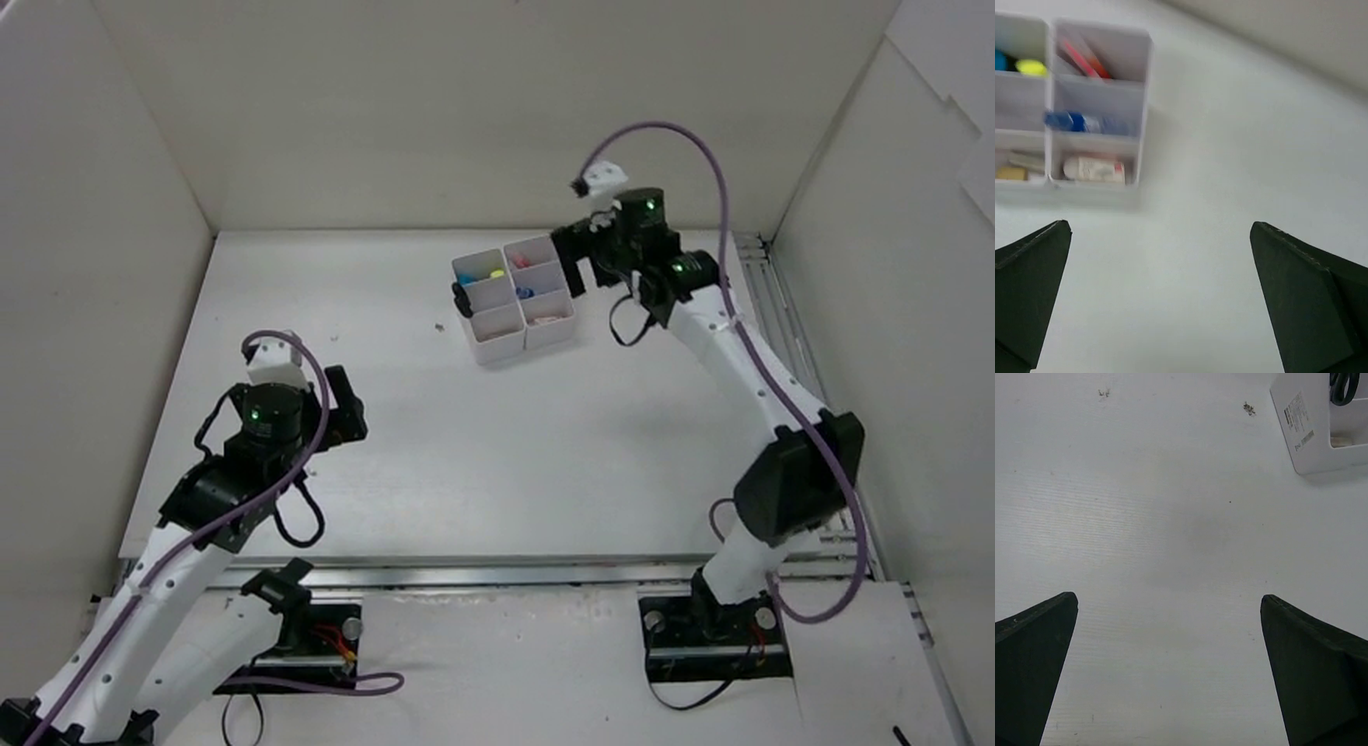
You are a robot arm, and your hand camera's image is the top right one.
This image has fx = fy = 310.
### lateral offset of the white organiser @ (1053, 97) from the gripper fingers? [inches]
4.1 left

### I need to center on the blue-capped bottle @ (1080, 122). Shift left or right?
left

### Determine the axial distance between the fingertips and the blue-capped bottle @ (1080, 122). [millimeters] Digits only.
178

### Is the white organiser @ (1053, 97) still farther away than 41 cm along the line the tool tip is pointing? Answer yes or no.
no

